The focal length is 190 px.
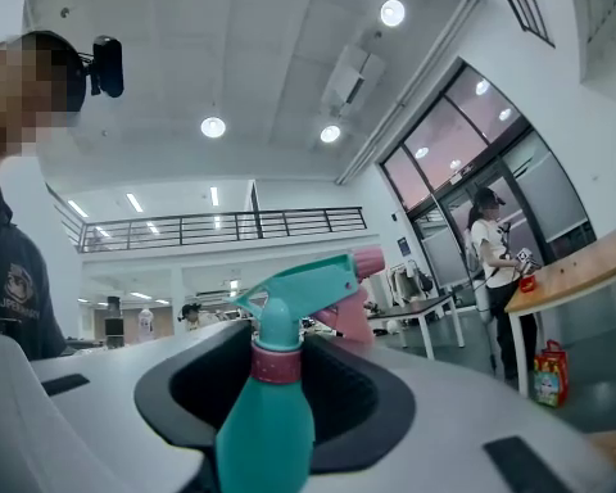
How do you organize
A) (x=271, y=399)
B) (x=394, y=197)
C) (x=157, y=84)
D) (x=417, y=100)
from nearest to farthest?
1. (x=271, y=399)
2. (x=157, y=84)
3. (x=417, y=100)
4. (x=394, y=197)

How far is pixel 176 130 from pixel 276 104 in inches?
86.55

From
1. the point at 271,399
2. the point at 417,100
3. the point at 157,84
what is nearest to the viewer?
the point at 271,399

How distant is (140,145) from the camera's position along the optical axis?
295.9 centimetres

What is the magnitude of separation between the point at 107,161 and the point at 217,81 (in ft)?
9.80

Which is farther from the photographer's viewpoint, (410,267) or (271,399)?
(410,267)

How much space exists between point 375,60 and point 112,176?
19.688ft

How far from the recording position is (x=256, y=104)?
3253 mm

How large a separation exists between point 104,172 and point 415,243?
700.5cm

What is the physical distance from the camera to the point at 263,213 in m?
4.31

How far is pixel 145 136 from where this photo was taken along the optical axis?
2.85m

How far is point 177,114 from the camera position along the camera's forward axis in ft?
9.18

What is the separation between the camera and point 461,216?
3.29 metres

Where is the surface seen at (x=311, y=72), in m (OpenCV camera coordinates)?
(0.170, -3.392, 2.995)

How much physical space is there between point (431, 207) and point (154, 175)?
5.99 metres

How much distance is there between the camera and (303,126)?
407.4 cm

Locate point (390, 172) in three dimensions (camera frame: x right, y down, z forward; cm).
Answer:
(210.0, -179.8, 453.4)

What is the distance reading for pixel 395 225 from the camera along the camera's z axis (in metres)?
4.35

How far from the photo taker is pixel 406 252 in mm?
4233

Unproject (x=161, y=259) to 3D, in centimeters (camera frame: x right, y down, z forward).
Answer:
(-287.8, 31.5, 319.6)

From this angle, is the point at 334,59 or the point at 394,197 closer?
the point at 334,59

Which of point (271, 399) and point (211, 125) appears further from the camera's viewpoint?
point (211, 125)

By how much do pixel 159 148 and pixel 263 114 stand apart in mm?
2431
